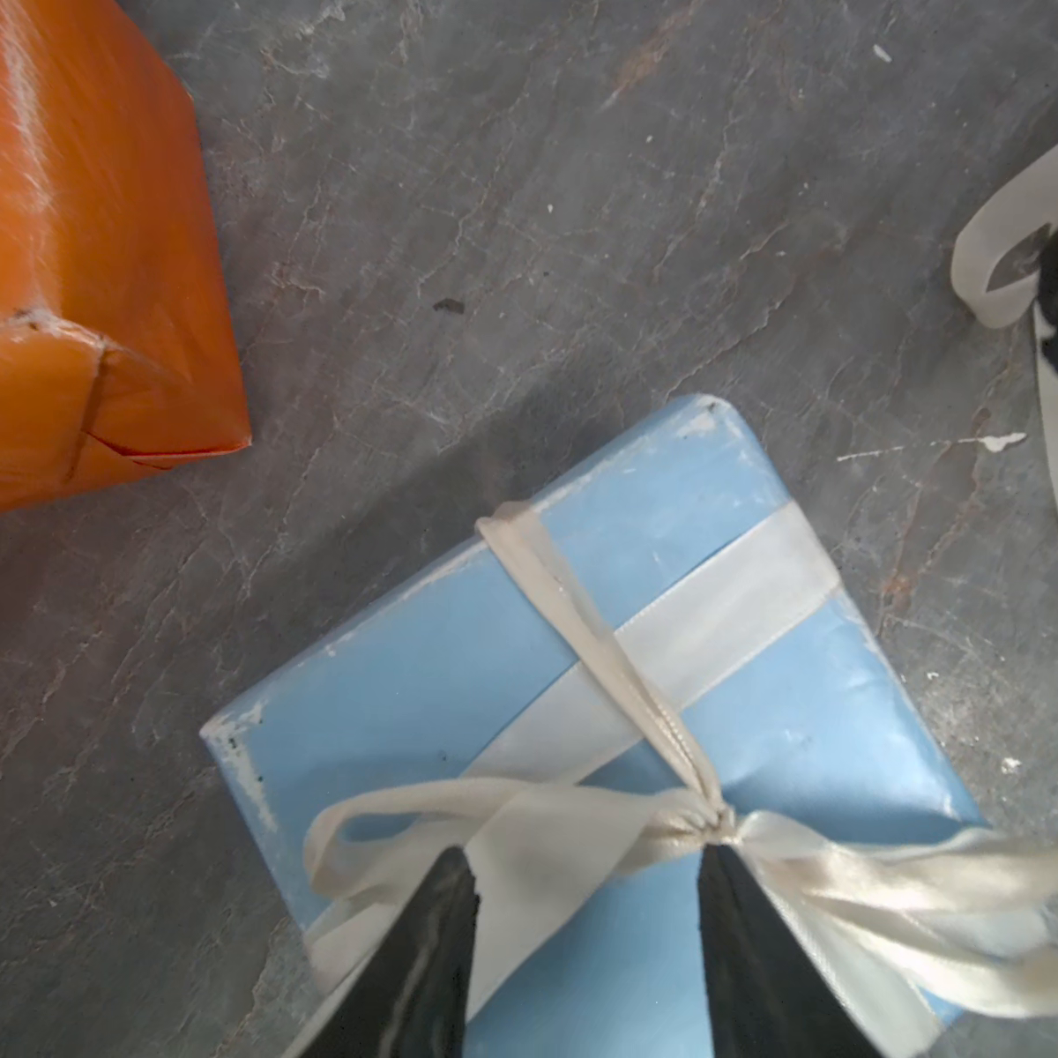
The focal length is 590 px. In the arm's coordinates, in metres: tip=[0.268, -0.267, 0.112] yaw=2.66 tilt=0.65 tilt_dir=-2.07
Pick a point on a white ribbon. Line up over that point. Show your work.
White ribbon: at (905, 920)
Where the gripper would land: (584, 846)
Gap right in the picture ≈ 0.057 m
Gap up in the picture ≈ -0.012 m
Picture right, in the arm's axes = (cos(yaw), sin(yaw)) = (cos(2.66), sin(2.66)) = (-0.886, 0.463)
Picture up, in the arm's axes = (-sin(yaw), cos(yaw)) = (-0.463, -0.886)
Move = gap right * picture right + gap up * picture up = 0.057 * (-0.886, 0.463) + (-0.012) * (-0.463, -0.886) = (-0.045, 0.037) m
New position = tip + move = (0.268, -0.267) + (-0.045, 0.037) = (0.223, -0.230) m
Length of the move = sqrt((-0.045)^2 + 0.037^2) = 0.058 m
Already lined up (within 0.02 m)? 0.058 >= 0.02, so no
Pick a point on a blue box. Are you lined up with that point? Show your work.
Blue box: at (388, 707)
Where the gripper would land: (584, 846)
Gap right in the picture ≈ -0.040 m
Gap up in the picture ≈ 0.022 m
Picture right, in the arm's axes = (cos(yaw), sin(yaw)) = (cos(2.66), sin(2.66)) = (-0.886, 0.463)
Picture up, in the arm's axes = (-sin(yaw), cos(yaw)) = (-0.463, -0.886)
Move = gap right * picture right + gap up * picture up = -0.040 * (-0.886, 0.463) + 0.022 * (-0.463, -0.886) = (0.025, -0.038) m
New position = tip + move = (0.268, -0.267) + (0.025, -0.038) = (0.293, -0.305) m
Length of the move = sqrt(0.025^2 + (-0.038)^2) = 0.045 m
Lined up (within 0.02 m)? 0.045 >= 0.02, so no
